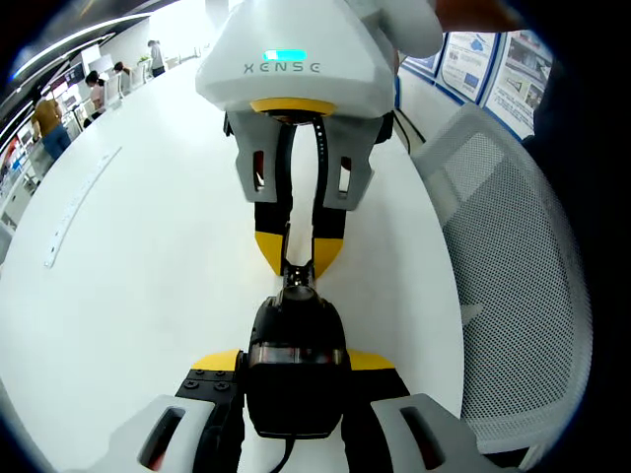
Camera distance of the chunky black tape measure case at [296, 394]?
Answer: 0.067 m
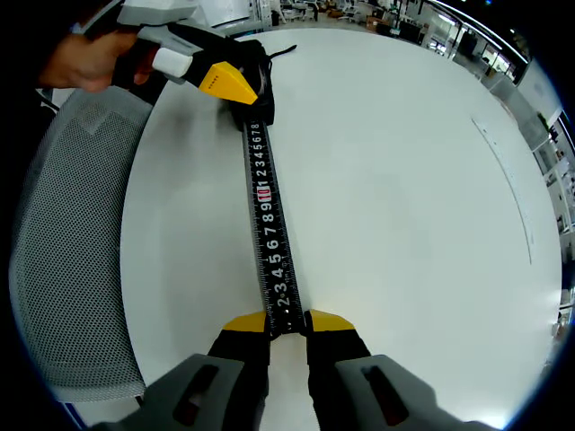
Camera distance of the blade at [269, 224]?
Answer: 0.133 m
